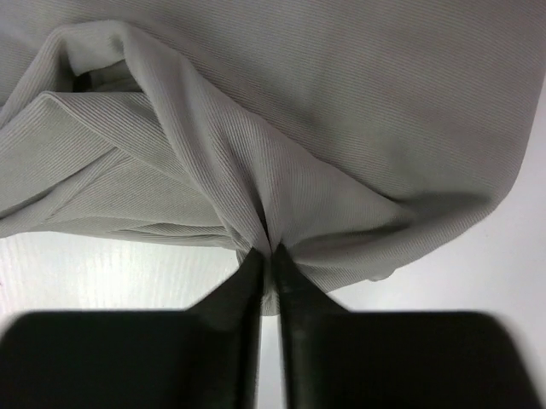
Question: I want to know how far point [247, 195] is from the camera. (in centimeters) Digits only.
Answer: 13.1

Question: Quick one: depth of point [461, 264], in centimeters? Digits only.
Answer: 23.3

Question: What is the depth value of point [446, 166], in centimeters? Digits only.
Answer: 15.7

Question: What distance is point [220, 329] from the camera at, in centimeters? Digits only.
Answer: 4.2

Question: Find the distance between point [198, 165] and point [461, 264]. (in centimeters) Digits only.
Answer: 20.2

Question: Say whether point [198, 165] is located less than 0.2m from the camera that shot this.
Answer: Yep.

